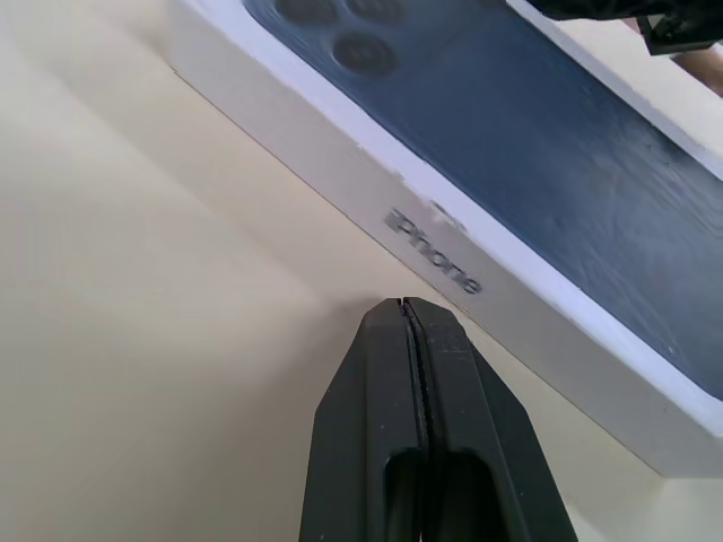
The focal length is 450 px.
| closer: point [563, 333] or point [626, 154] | Point [563, 333] |
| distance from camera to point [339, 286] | 103 mm |
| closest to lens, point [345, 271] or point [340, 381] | Point [340, 381] |
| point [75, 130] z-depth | 98 mm |
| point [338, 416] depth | 64 mm |
